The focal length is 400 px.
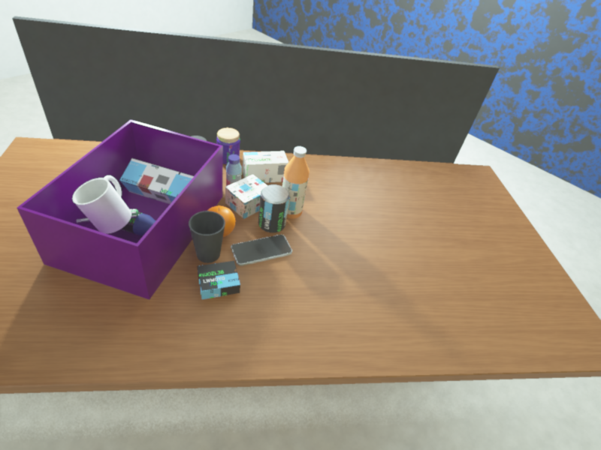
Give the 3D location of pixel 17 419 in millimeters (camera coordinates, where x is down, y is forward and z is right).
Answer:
(675, 1382, -979)

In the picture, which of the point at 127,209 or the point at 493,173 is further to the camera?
the point at 493,173

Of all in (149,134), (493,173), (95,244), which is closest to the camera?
(95,244)

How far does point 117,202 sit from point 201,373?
15.85 inches

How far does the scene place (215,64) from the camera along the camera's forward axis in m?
1.333

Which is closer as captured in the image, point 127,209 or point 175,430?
point 127,209

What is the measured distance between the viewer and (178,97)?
4.598ft

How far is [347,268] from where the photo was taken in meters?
1.000

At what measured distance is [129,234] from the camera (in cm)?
98.4

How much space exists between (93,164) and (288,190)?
472mm

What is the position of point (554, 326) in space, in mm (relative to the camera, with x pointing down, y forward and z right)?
(243, 953, 606)

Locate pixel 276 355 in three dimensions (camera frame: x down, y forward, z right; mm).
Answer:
(264, 808, -49)

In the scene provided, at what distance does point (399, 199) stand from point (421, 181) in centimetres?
14.1

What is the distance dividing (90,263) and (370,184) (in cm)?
81.8

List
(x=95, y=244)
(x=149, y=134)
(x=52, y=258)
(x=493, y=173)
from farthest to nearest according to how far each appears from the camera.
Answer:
(x=493, y=173) → (x=149, y=134) → (x=52, y=258) → (x=95, y=244)

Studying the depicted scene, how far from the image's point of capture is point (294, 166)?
1.000m

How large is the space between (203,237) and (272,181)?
389 mm

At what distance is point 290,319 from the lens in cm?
87.1

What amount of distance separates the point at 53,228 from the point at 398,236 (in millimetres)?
825

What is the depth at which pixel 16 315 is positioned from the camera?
796 millimetres

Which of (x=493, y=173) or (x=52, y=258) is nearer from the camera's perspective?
(x=52, y=258)

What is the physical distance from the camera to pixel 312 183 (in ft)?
4.048

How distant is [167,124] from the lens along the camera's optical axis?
57.97 inches
